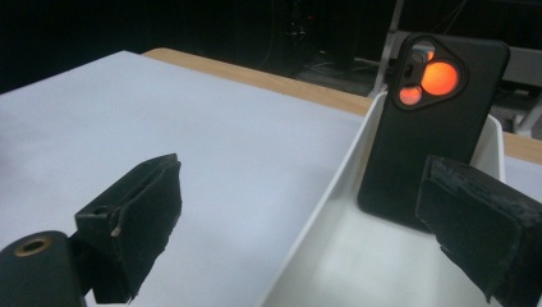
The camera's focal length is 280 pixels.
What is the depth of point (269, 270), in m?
0.227
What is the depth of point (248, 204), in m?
0.280
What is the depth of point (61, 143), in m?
0.354
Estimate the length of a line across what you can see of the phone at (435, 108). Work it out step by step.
Physical size ≈ 15.6 cm
Opposite edges: (398, 221), (460, 37)
Size in pixels = sqrt((460 - 398)^2 + (221 - 37)^2) = 194 px
